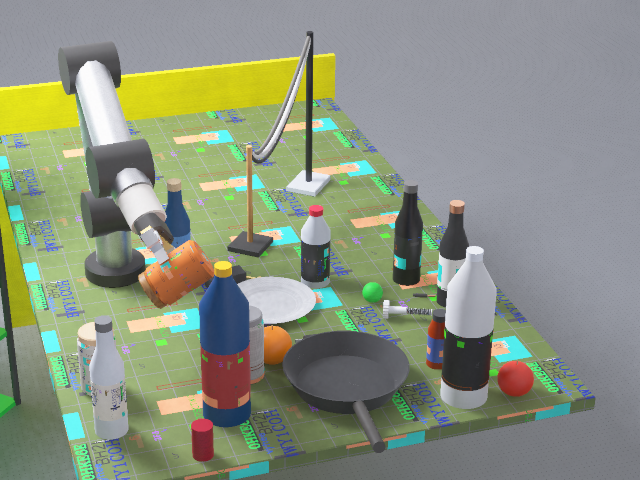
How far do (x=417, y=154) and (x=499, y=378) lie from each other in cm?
249.2

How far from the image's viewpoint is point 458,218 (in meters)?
2.656

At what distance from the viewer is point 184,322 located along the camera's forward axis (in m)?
2.678

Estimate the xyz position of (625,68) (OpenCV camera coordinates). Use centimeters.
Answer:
(132.7, -74.5, 568.8)

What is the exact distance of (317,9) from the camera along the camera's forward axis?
20.826 ft

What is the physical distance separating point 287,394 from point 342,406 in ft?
0.421

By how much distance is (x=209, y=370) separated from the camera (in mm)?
2316

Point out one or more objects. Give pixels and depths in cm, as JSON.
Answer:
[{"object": "cylinder", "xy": [202, 440], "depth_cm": 225.5}, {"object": "bottle", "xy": [315, 250], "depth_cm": 276.1}]

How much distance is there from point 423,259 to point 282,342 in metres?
0.534

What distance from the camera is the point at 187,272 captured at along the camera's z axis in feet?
7.617

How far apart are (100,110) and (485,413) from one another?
3.091 ft

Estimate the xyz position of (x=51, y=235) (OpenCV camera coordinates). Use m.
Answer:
(-0.616, -0.010, 3.003)

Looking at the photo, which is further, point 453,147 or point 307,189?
point 453,147

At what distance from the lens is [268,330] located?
2.524m

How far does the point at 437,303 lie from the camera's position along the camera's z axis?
275.6cm

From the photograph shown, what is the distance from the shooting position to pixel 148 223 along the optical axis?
7.788ft

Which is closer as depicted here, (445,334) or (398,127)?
(445,334)

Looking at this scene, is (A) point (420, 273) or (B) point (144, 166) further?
(A) point (420, 273)
